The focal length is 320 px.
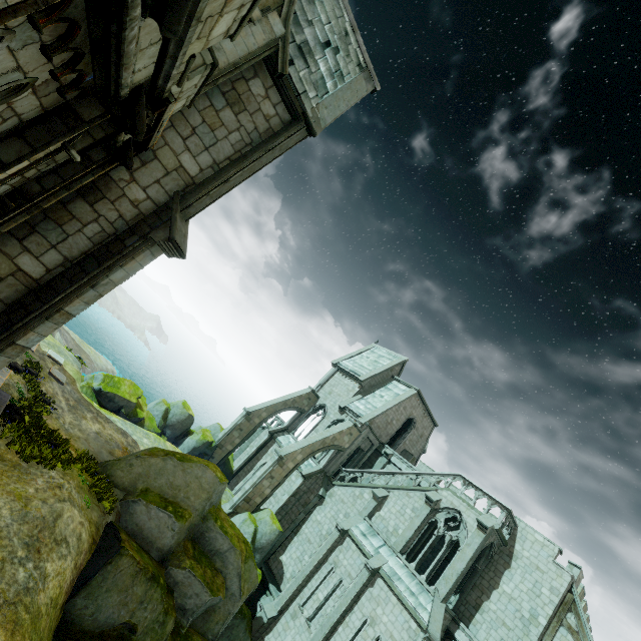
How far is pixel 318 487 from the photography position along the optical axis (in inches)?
1021

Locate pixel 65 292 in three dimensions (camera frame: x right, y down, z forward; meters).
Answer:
(-6.14, -0.66, 7.72)

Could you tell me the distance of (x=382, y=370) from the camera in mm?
32656

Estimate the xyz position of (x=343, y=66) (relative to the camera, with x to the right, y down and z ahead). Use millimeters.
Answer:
(822, -9265, 11695)

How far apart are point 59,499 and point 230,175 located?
1202 centimetres

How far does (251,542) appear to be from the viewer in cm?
2119

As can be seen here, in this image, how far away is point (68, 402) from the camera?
17594 millimetres

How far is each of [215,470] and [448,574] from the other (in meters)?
14.5

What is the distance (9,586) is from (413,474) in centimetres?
2194

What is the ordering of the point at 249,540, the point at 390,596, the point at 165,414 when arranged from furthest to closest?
the point at 165,414 → the point at 249,540 → the point at 390,596

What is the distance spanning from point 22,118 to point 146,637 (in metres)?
15.8

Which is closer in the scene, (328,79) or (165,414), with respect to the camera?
(328,79)

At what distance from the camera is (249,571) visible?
16844mm

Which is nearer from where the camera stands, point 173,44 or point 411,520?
point 173,44

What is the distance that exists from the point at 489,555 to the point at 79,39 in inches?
1090

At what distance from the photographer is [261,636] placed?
19750mm

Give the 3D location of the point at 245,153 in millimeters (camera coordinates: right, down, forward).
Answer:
(-2214, -4947, 9508)

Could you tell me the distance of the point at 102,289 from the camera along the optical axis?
27.1 feet

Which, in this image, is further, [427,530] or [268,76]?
[427,530]

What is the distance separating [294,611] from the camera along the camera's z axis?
20.1 m

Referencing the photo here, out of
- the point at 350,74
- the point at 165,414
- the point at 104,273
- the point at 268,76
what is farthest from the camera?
the point at 165,414

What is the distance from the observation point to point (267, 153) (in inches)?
383

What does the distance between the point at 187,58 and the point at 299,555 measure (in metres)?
28.2
